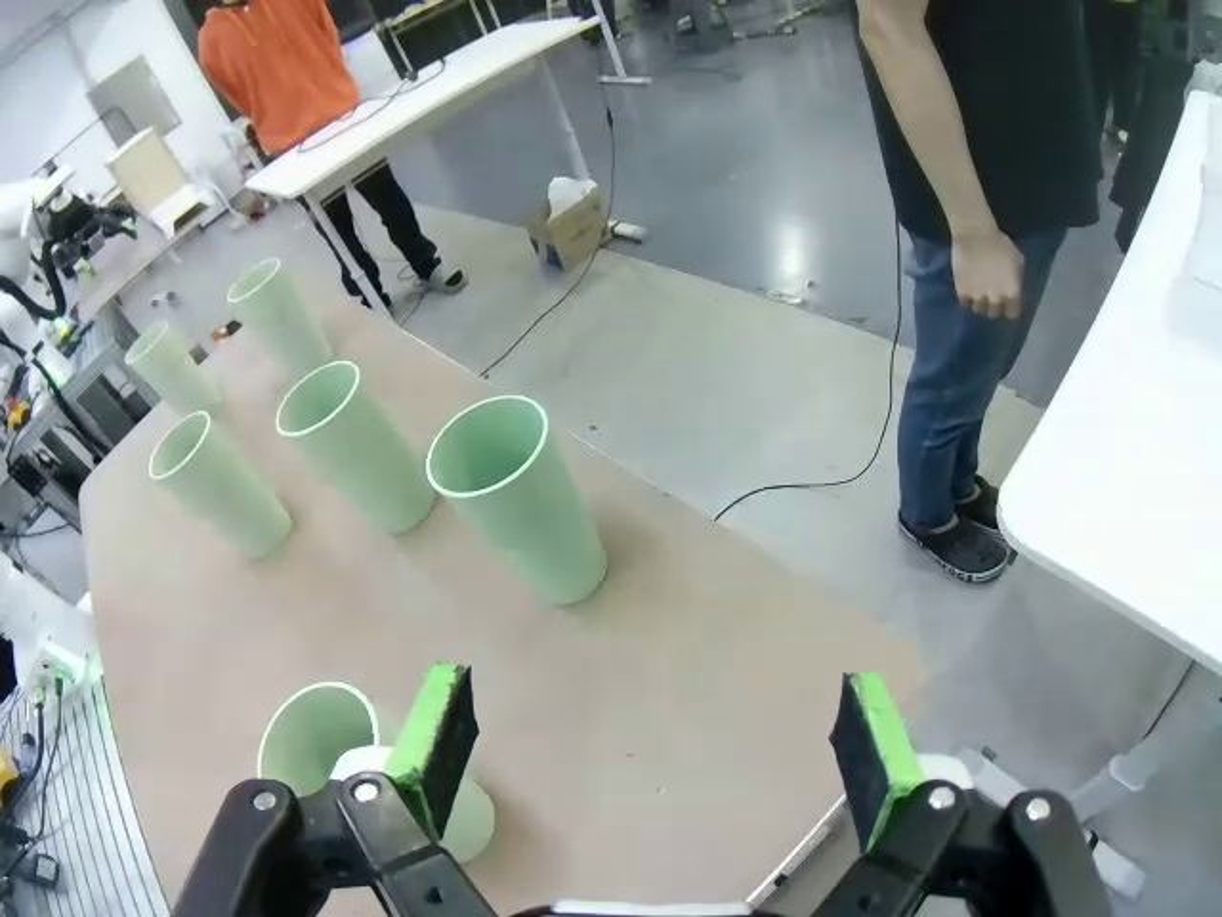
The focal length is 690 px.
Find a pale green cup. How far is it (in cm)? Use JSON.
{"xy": [545, 539], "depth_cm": 47.8}
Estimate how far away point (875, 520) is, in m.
1.573
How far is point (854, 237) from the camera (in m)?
2.303
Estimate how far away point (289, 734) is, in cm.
36.5
